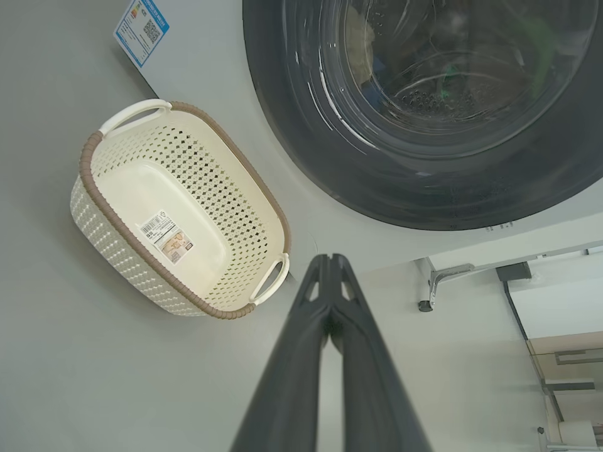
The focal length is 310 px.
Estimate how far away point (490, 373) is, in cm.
191.7
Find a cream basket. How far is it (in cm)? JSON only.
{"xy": [176, 212], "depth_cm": 54.9}
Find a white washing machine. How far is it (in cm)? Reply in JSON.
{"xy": [483, 134], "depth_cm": 41.5}
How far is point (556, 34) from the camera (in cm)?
33.4
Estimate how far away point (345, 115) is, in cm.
46.4
